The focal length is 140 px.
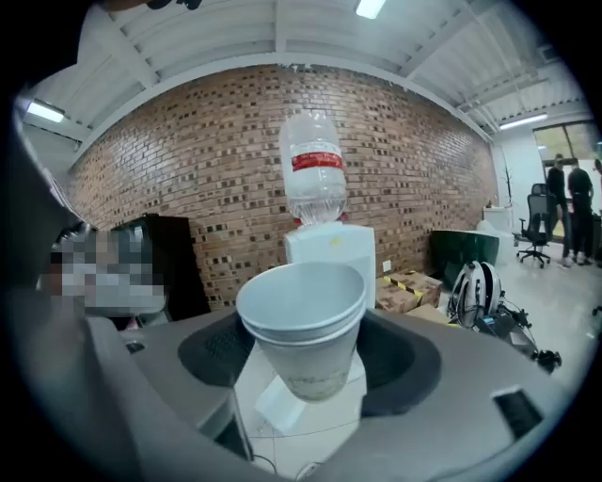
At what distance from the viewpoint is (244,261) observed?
97.5 centimetres

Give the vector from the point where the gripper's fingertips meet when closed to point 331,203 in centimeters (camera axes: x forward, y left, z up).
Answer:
(37.5, -10.9, 17.8)

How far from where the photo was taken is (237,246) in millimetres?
956

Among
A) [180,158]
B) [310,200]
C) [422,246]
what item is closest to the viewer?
[310,200]

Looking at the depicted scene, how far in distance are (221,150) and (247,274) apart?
936mm

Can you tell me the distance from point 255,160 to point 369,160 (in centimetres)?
89.2

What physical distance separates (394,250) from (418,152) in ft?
3.499

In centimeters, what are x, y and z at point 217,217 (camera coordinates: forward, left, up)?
(91.2, 59.7, 15.2)

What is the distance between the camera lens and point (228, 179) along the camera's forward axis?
34.99 inches

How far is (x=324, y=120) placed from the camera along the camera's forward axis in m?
0.434

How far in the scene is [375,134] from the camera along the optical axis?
997mm

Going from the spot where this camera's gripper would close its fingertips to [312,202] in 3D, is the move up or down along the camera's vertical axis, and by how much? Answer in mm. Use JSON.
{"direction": "up", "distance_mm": 179}

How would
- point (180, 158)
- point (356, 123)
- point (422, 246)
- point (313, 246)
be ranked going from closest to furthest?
point (313, 246)
point (180, 158)
point (356, 123)
point (422, 246)

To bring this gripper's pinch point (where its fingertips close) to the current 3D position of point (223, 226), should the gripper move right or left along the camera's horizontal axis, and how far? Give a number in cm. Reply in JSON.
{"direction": "left", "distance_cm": 55.0}

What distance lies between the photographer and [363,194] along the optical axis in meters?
1.043

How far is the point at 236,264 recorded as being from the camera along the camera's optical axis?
97.0 centimetres

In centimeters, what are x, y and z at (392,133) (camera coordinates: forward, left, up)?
(101.7, -85.2, 100.2)

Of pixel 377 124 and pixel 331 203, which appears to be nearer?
pixel 331 203

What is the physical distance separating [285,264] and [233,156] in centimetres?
86.5

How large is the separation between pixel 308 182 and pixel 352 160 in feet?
2.574

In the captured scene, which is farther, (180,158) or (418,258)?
(418,258)

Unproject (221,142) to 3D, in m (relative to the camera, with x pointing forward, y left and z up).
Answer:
(0.842, 0.594, 0.712)

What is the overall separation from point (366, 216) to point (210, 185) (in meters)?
1.199

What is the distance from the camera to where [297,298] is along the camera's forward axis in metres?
0.093

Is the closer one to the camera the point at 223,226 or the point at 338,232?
the point at 338,232

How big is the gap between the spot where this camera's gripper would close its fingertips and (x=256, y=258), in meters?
0.941

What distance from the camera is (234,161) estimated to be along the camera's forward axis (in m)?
0.878
